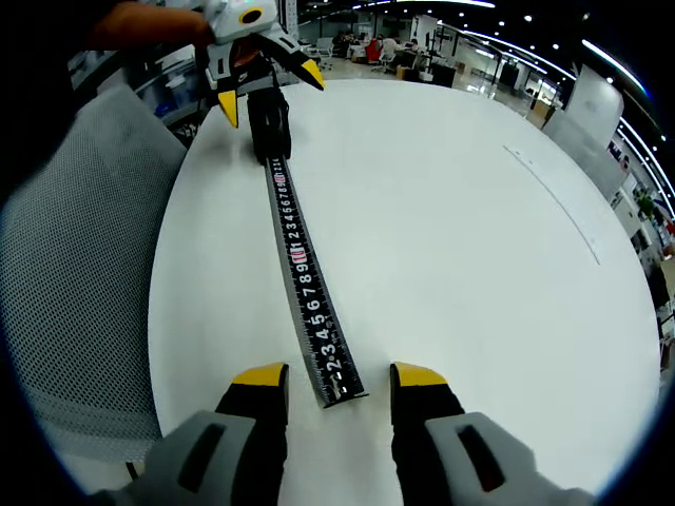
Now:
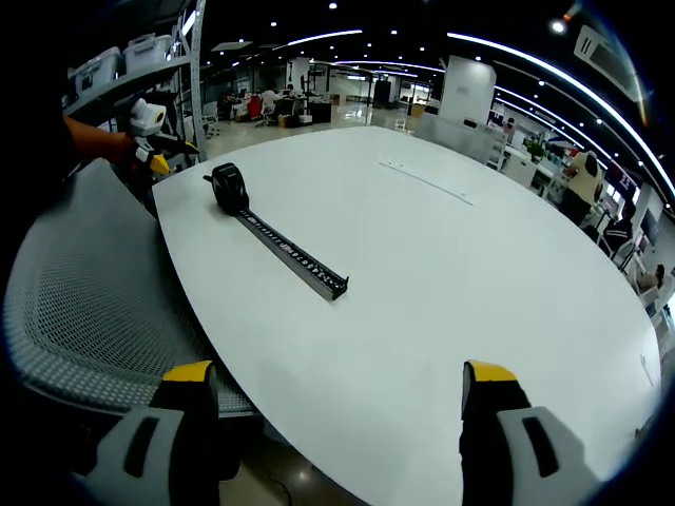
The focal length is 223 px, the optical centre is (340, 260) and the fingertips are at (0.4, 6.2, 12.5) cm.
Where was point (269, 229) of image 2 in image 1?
[290, 193]
